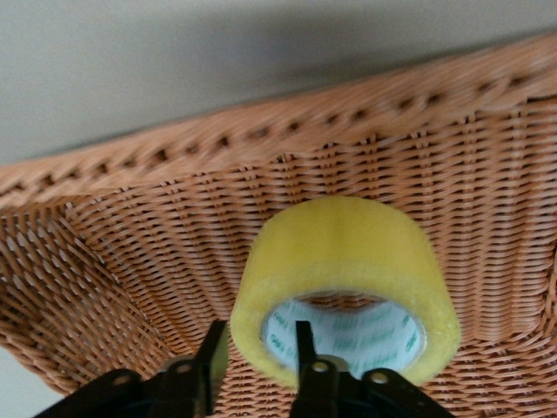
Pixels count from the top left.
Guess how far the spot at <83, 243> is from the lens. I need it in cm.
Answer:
approximately 21.0 cm
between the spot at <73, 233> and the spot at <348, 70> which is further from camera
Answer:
the spot at <73, 233>
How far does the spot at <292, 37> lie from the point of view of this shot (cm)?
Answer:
approximately 14.2 cm
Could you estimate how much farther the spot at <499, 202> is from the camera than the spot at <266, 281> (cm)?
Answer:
approximately 2.8 cm
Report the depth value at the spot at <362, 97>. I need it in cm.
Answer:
approximately 10.1 cm
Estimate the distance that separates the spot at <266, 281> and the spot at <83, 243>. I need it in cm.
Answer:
approximately 13.5 cm
